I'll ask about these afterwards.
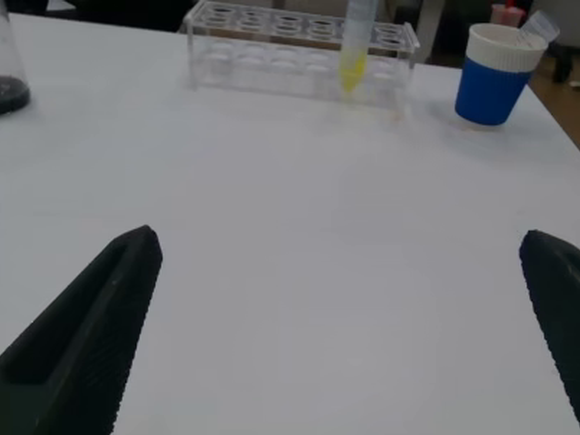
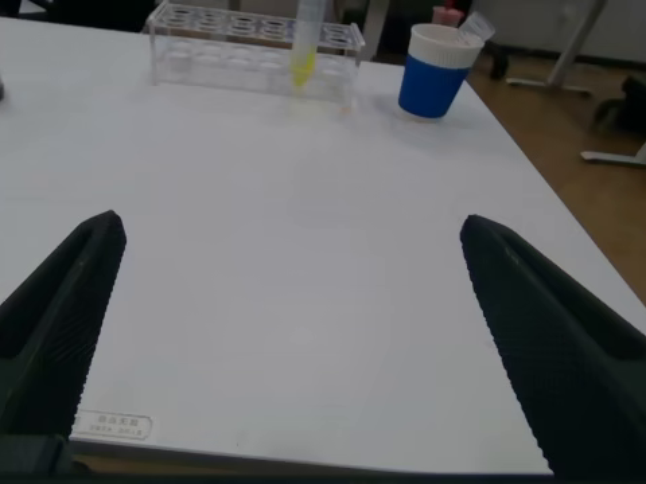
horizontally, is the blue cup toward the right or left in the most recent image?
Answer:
right
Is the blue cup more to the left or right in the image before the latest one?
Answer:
right
